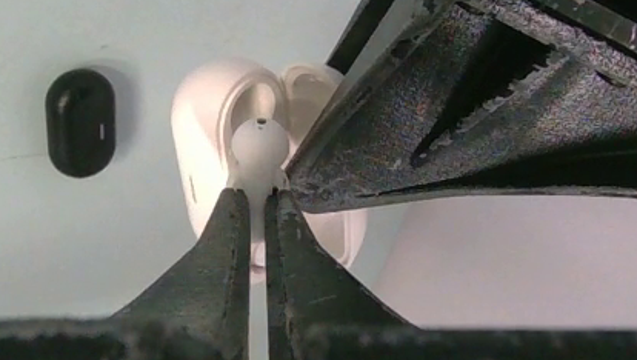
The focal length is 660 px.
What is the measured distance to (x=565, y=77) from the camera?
0.422 ft

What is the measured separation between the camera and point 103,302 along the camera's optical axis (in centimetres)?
46.8

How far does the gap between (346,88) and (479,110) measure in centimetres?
2.7

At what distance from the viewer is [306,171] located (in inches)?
6.19

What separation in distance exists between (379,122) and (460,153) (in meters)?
0.02

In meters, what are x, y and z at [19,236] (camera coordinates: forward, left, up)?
(0.394, 0.183, -0.034)

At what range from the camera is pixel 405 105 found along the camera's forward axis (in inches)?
5.48

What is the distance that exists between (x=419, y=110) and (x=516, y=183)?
0.091 ft

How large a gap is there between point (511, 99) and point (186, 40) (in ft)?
0.98

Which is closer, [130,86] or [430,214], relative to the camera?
[130,86]

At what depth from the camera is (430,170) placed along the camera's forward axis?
15.3 cm

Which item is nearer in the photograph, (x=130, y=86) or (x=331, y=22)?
(x=130, y=86)

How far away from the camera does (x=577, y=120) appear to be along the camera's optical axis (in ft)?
0.45

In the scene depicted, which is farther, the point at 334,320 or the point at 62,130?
the point at 62,130

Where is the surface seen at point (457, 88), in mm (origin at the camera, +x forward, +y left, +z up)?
(135, -28, 19)

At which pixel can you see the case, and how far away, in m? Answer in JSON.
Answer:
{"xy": [202, 136], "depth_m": 0.158}

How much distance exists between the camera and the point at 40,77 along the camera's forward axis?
13.81 inches

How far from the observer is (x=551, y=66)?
0.401 ft

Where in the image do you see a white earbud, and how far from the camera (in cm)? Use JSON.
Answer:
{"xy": [257, 146], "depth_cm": 14.5}
